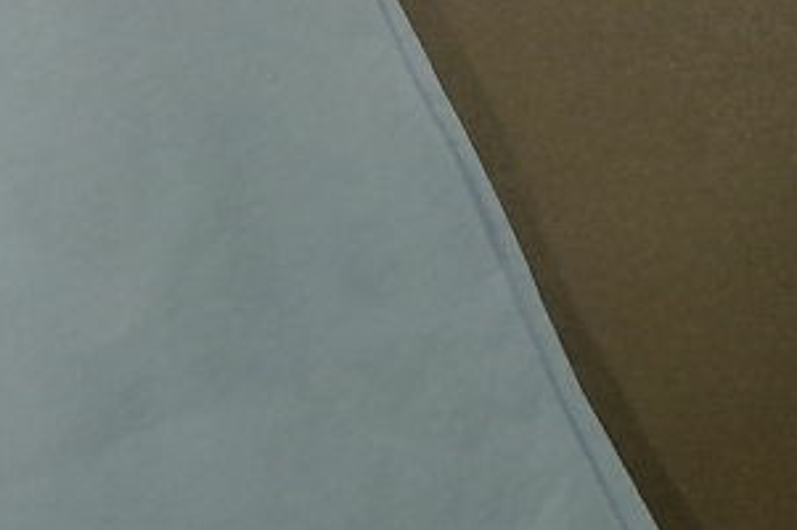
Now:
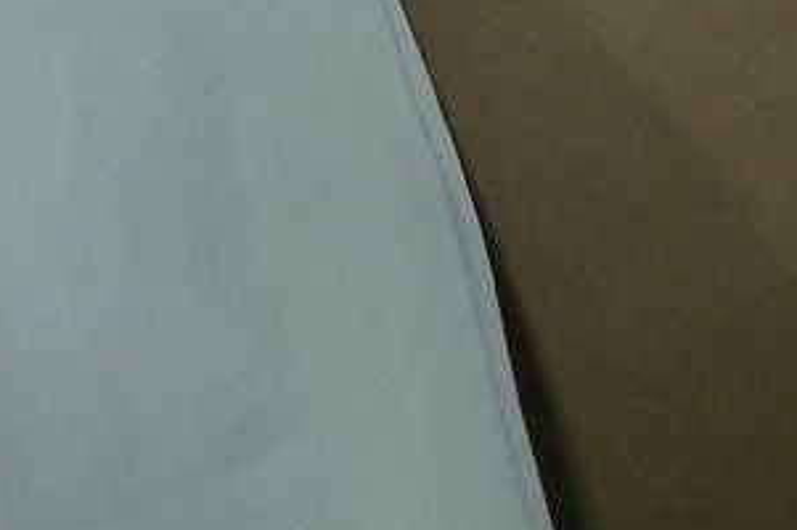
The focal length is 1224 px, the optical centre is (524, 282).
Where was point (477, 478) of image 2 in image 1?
[380, 451]
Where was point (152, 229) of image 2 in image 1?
[35, 175]
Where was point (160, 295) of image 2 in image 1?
[39, 247]
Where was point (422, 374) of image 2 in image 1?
[323, 336]
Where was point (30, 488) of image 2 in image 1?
out of view
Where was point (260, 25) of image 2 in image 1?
out of view
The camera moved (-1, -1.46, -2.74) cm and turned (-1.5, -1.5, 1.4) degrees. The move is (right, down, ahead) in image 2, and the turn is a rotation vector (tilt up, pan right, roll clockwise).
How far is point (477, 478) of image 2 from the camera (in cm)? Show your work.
Match in image 1: (380, 451)
Lens distortion: small
Without the rotation = (380, 451) rotated by (1.5, 1.5, -1.4) degrees = (417, 421)
Parallax in x = 417 − 477 = -60 px
Pixels from centre = 417 − 524 = -107 px
Depth = (focal length × move right − pixels from centre × move ahead) / parallax = (1224 × (-1) − (-107) × (-2.74)) / (-60) = (-1224 − 293.18) / (-60) = -1517.18 / (-60) = 25.3 cm
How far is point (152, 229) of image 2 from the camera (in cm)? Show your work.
Match in image 1: (35, 175)
Lens distortion: small
Without the rotation = (35, 175) rotated by (1.5, 1.5, -1.4) degrees = (68, 155)
Parallax in x = 68 − 152 = -84 px
Pixels from centre = 68 − 524 = -456 px
Depth = (focal length × move right − pixels from centre × move ahead) / parallax = (1224 × (-1) − (-456) × (-2.74)) / (-84) = (-1224 − 1249.44) / (-84) = -2473.44 / (-84) = 29.4 cm
